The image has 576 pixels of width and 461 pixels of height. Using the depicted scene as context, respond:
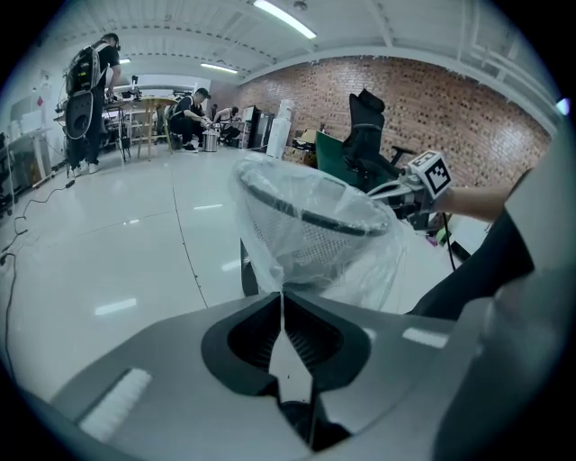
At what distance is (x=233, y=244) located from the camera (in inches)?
16.62

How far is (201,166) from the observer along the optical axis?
1119mm

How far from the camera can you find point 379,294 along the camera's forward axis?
0.349 meters

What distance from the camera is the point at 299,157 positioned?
90.00 inches

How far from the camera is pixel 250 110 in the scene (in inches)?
113.53

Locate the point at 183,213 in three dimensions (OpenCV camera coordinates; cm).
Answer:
(-40.9, -6.1, 48.3)

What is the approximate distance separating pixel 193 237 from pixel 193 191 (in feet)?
1.329

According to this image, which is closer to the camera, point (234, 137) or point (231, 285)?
point (231, 285)

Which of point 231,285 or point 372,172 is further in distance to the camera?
point 372,172

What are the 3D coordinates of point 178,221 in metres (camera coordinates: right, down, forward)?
(-0.396, -0.029, 0.443)

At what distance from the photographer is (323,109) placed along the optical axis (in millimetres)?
2028

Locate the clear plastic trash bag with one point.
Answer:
[368, 271]

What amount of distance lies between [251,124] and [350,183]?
122.81 inches

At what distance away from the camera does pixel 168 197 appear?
1.828 feet

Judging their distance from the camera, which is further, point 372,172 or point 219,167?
point 219,167

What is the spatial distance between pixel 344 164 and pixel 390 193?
1648 mm

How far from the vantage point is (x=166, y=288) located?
245mm

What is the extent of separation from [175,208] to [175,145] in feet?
7.472
